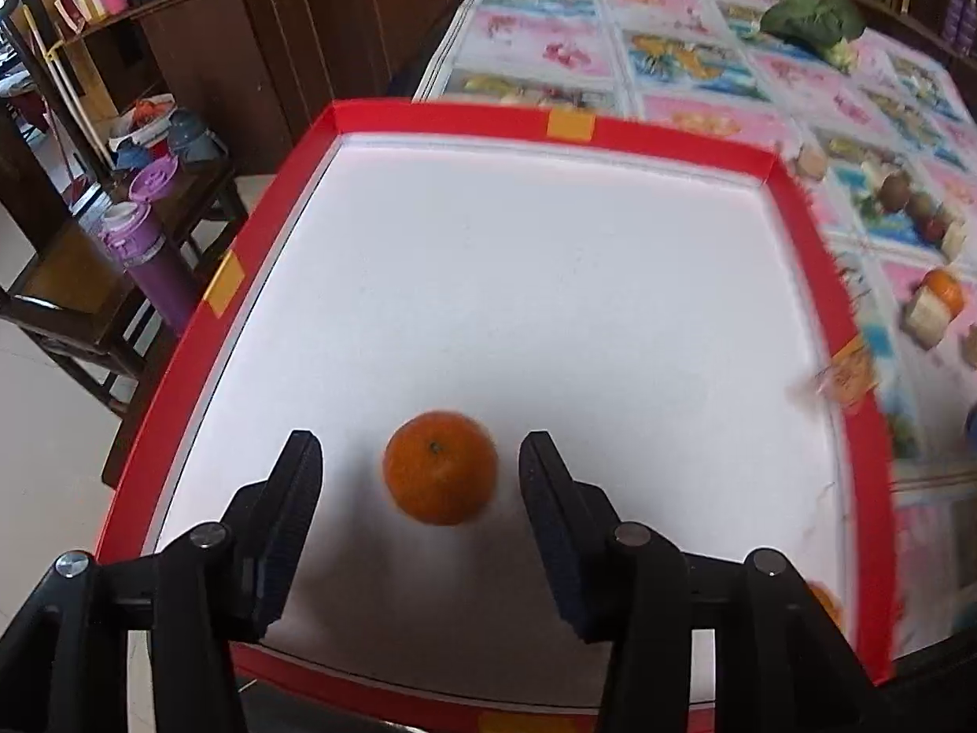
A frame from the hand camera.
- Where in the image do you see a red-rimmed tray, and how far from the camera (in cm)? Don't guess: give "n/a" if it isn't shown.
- (221, 287), 18 centimeters
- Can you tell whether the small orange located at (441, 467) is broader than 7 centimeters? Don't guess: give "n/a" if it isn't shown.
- no
